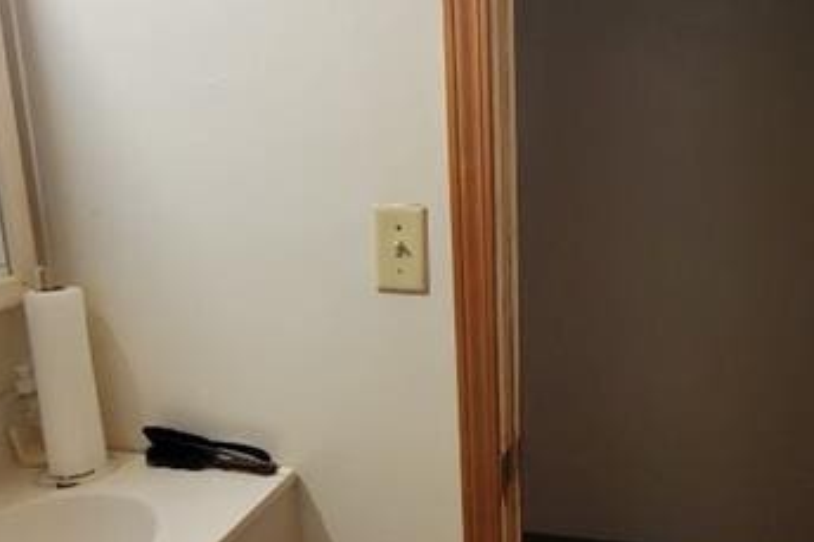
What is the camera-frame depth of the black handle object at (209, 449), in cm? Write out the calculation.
Opposite edges: (144, 445), (278, 466)
Physical size across the view ≈ 21.1 cm
Size in the image = √((278 − 144)² + (466 − 445)²) = 136 px
Focal length ≈ 790 px
Distance from the camera = focal length × physical size / size in the image = 790 × 21.1 / 136 = 122.6 cm
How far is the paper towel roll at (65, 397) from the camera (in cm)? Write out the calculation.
Opposite edges: (52, 288), (79, 482)
Physical size across the view ≈ 29.1 cm
Size in the image = √((79 − 52)² + (482 − 288)²) = 196 px
Distance from the camera = focal length × physical size / size in the image = 790 × 29.1 / 196 = 117.3 cm
